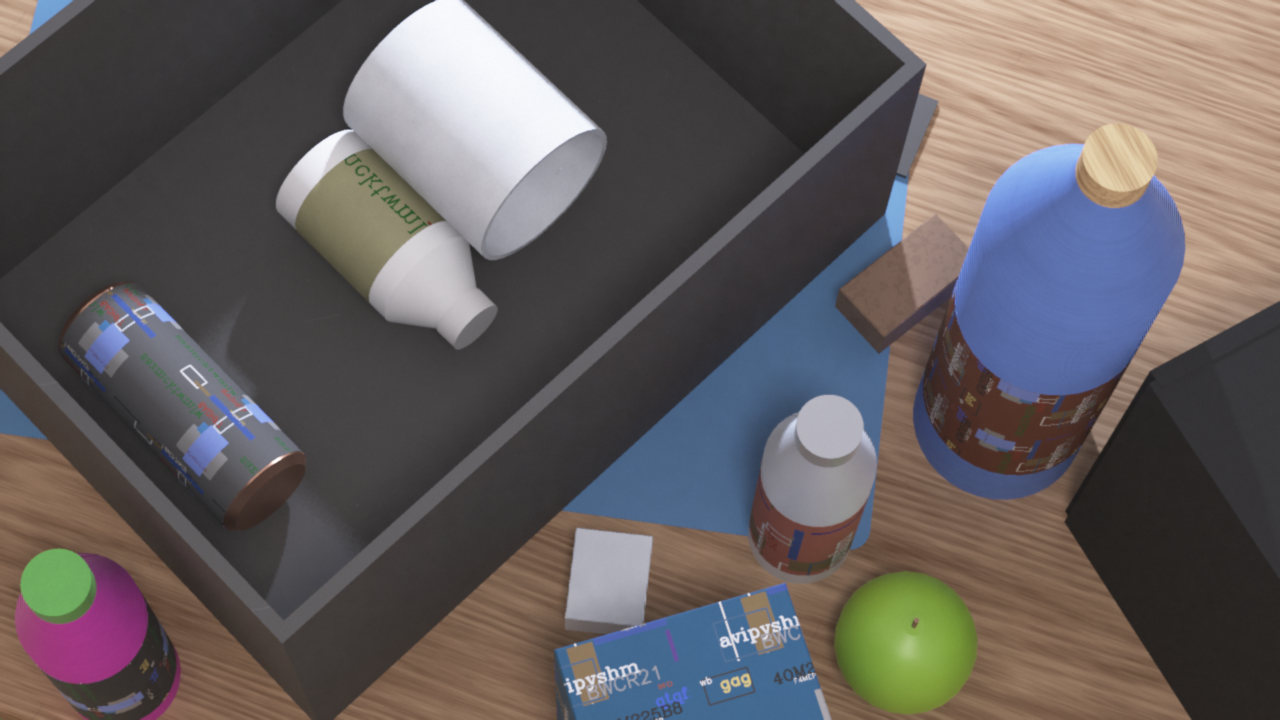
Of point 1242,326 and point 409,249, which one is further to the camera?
point 409,249

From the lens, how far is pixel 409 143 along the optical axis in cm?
122.7

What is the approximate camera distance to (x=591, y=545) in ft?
4.027

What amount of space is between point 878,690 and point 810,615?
2.85 inches

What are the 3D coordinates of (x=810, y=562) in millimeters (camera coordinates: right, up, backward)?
(83, -99, -1210)

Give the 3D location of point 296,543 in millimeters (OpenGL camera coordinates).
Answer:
(-172, -92, -1244)

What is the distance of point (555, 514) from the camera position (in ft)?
4.111

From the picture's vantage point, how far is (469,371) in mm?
1279

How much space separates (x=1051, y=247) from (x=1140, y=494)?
171mm

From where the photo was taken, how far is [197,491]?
1215 millimetres

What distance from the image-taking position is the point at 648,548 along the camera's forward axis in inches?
48.33

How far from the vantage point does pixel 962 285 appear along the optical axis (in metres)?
1.113

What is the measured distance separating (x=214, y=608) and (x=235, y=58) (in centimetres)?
30.1

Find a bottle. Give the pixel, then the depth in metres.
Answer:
(811, 491), 1.128 metres

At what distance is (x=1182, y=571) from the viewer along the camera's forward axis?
1.141 meters

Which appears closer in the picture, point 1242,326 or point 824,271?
point 1242,326

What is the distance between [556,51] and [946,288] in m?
0.251
